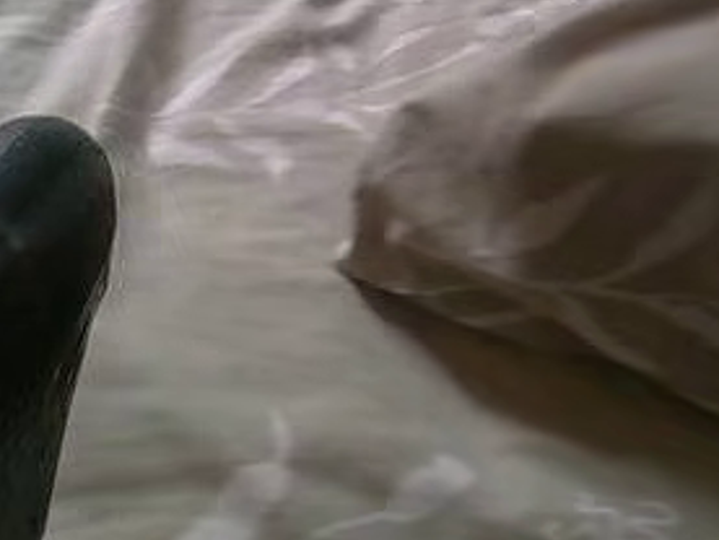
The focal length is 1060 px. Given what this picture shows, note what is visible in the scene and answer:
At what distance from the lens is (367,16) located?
0.490 m

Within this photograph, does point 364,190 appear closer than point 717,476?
No

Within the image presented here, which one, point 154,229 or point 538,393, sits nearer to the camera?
point 538,393

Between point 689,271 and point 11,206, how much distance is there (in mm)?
256

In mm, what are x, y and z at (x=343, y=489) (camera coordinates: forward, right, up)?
(331, -5, -66)

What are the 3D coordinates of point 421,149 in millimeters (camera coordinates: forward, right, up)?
(339, 20, 39)

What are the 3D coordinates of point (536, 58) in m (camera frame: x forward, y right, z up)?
(0.316, 0.054, 0.065)

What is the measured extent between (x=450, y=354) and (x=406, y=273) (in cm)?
3.1

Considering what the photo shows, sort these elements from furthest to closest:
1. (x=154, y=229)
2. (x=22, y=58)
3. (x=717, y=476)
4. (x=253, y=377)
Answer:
(x=22, y=58) > (x=154, y=229) > (x=253, y=377) > (x=717, y=476)

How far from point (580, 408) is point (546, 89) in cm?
10.3

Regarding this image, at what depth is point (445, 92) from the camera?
334mm

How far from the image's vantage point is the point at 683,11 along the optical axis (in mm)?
310

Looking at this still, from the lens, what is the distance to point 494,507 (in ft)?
1.061

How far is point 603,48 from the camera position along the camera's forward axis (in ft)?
1.018

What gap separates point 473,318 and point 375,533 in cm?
7.8

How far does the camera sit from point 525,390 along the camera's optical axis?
34.6cm

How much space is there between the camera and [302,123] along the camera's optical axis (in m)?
0.442

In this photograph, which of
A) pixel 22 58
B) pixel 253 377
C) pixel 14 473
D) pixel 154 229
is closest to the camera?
pixel 14 473

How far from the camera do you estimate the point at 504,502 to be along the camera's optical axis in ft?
1.062

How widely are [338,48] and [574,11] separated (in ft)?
0.573

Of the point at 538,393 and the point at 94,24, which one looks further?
the point at 94,24

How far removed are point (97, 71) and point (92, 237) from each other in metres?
0.394

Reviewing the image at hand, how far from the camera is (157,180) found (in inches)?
16.68
